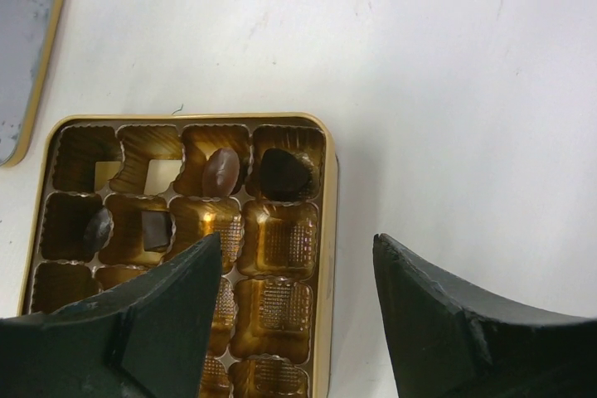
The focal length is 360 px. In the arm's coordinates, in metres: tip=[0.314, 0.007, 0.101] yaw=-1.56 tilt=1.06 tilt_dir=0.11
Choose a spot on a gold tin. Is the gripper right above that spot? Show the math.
Gold tin: pixel (269, 356)
Going straight down, the gripper lands at: (309, 244)
Error right in the picture ≈ -0.023 m
Error up in the picture ≈ -0.060 m
Picture right, in the arm's axes = (cos(yaw), sin(yaw)) = (cos(-1.56), sin(-1.56)) = (0.011, -1.000)
Picture up, in the arm's axes = (-sin(yaw), cos(yaw)) = (1.000, 0.011)
Move = error right × picture right + error up × picture up = -0.023 × (0.011, -1.000) + (-0.060) × (1.000, 0.011) = (-0.060, 0.022) m
Target = tip + move = (0.314, 0.007) + (-0.060, 0.022) = (0.254, 0.029) m
Length of the move = √((-0.060)² + 0.022²) = 0.064 m
Lined up (within 0.02 m)? 0.064 ≥ 0.02, so no
